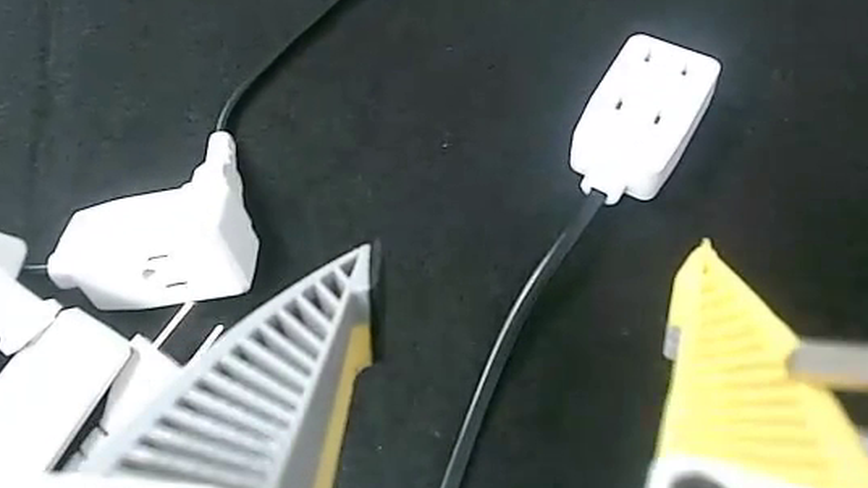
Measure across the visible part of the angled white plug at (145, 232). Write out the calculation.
Real size ≈ 5.9 cm
Endpoints: (49, 257), (246, 208)
Apparent size = √((246 − 49)² + (257 − 208)²) = 203 px
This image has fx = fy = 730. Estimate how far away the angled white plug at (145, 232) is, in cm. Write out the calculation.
Distance = focal length × real size ÷ apparent size = 730 × 5.9 ÷ 203 = 21.2 cm
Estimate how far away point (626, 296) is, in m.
0.222
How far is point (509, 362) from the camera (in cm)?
21.2
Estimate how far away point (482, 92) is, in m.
0.276
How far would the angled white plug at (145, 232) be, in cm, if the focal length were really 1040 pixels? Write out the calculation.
Distance = focal length × real size ÷ apparent size = 1040 × 5.9 ÷ 203 = 30.2 cm
